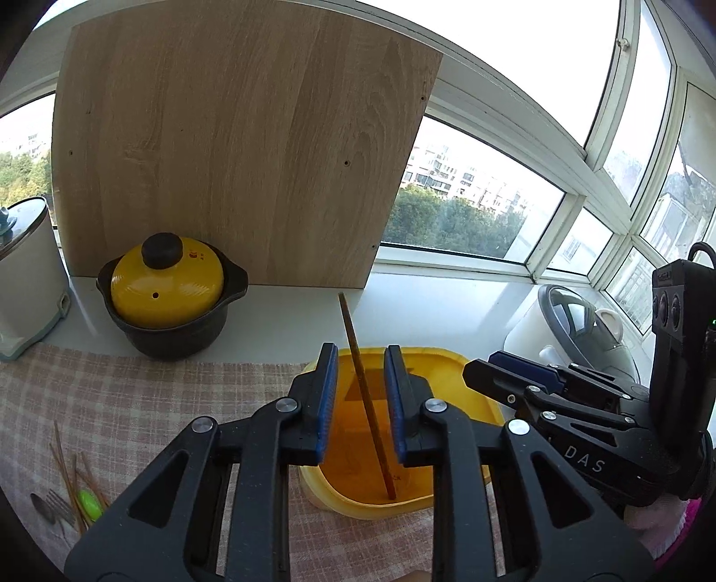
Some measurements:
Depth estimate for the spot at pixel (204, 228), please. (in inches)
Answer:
13.2 in.
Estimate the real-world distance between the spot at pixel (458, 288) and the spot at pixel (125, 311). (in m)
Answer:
0.608 m.
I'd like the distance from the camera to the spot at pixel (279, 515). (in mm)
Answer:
41 mm.
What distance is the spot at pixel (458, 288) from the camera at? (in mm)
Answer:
599 mm.
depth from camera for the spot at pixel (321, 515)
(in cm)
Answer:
19.0 cm.
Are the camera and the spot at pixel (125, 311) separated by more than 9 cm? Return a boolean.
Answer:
True
